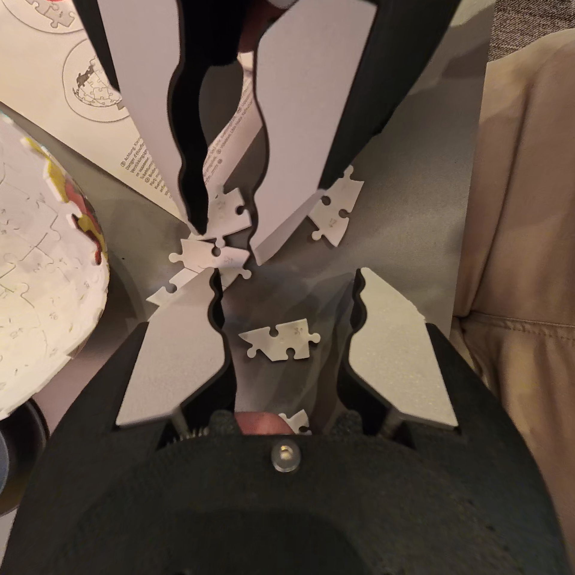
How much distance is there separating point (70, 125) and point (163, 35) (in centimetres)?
12.2

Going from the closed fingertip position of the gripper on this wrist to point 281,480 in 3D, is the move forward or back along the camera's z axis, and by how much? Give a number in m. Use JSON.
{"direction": "back", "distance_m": 0.097}

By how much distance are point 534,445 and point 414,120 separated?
0.224 meters

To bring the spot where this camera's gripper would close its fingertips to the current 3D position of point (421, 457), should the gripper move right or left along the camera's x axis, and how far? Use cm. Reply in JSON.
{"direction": "right", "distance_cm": 2.7}

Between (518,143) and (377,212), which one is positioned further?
(518,143)

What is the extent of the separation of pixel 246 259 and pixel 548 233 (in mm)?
197

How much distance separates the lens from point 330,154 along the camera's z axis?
0.071m

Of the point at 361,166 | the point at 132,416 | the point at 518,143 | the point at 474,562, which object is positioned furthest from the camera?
the point at 518,143

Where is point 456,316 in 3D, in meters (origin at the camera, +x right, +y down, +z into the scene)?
(0.160, 0.028, 0.227)

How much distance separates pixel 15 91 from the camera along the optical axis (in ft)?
0.453

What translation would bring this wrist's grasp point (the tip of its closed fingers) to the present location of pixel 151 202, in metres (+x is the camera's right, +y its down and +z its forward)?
(-0.081, -0.040, 0.000)

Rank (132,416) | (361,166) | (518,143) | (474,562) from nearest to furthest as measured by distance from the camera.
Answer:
(474,562) → (132,416) → (361,166) → (518,143)

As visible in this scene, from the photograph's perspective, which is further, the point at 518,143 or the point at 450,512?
the point at 518,143

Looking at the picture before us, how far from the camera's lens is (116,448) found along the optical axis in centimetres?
5.4

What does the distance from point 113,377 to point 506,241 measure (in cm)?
23.8

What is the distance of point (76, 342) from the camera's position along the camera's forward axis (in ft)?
0.328

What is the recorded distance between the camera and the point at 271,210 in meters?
0.093

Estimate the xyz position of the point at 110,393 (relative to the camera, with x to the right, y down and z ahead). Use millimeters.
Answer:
(-47, 29, 65)

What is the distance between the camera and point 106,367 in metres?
0.072

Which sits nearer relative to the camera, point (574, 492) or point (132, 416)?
point (132, 416)

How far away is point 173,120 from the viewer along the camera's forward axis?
0.081 meters

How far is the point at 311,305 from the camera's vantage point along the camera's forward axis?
147 millimetres

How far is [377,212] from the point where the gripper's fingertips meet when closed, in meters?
0.065

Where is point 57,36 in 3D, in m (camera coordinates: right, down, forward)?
(-0.131, -0.143, 0.138)

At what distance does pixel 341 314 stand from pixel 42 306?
0.571 feet

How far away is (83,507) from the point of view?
1.78 inches
